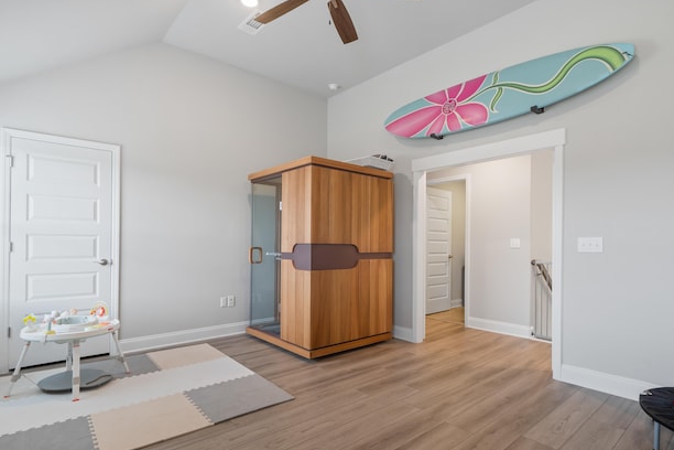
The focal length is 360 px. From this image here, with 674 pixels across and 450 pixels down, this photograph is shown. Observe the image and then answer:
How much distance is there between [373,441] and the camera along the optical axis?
84.8 inches

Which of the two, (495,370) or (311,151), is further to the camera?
(311,151)

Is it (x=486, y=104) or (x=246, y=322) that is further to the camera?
(x=246, y=322)

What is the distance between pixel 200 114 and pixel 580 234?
13.9ft

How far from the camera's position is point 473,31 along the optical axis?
3.83 metres

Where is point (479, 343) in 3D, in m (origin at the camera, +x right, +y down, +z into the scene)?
(1.72, 1.43, 4.31)

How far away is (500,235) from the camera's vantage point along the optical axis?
500 centimetres

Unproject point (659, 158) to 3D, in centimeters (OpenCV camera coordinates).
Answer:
(240, -50, 266)

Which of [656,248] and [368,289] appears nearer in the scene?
[656,248]

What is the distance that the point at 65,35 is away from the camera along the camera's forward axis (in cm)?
300

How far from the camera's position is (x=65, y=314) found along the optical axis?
2.81 m

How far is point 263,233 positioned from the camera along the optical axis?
4.51 metres

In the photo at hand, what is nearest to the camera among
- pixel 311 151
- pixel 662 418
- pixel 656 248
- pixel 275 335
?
pixel 662 418

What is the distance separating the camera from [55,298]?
3408mm

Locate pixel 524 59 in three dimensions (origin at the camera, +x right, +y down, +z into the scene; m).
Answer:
(1.80, -1.59, 3.42)

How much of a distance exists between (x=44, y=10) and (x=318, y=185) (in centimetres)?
251

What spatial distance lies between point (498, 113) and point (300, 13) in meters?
2.20

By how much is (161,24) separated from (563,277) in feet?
15.0

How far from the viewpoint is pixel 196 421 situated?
2324mm

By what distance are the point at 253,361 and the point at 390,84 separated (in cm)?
376

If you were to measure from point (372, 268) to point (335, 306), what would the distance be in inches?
27.0

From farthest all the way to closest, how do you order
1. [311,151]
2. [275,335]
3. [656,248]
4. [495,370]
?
[311,151]
[275,335]
[495,370]
[656,248]

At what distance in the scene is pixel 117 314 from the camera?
3715mm
